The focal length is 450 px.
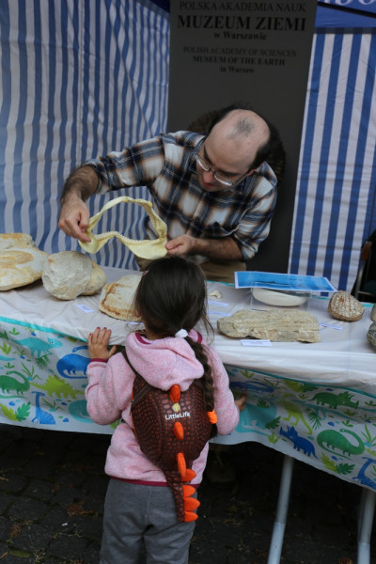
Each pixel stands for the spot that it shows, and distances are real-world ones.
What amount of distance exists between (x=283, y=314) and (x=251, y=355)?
0.82ft

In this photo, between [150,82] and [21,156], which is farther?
[150,82]

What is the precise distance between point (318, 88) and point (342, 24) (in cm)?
45

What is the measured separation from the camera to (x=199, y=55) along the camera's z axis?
264 centimetres

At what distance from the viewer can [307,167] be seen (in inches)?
149

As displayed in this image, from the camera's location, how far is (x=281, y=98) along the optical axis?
8.54ft

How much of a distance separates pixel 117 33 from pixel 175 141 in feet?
5.36

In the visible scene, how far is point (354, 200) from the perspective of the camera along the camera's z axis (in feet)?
12.4

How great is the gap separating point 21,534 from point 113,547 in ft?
2.33

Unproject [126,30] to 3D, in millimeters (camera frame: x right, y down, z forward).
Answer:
(-469, -1916, 3453)

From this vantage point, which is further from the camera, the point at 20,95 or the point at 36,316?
the point at 20,95

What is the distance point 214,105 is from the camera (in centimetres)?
274

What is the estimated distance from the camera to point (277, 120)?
105 inches

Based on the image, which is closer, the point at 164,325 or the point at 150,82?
the point at 164,325

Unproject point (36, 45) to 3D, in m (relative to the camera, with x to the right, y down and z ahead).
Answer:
(-0.90, -1.40, 2.68)

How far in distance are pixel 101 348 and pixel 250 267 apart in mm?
1742

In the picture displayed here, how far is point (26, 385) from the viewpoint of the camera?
162cm

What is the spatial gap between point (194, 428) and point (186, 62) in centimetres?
228

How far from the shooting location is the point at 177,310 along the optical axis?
1114mm

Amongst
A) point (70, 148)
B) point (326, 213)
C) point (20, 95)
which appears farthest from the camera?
point (326, 213)

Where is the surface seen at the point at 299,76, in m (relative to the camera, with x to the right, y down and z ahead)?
(0.62, -1.14, 2.51)

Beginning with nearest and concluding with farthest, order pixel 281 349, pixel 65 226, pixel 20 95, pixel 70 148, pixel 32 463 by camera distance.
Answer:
pixel 281 349
pixel 65 226
pixel 32 463
pixel 20 95
pixel 70 148

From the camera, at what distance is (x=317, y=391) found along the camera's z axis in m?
1.36
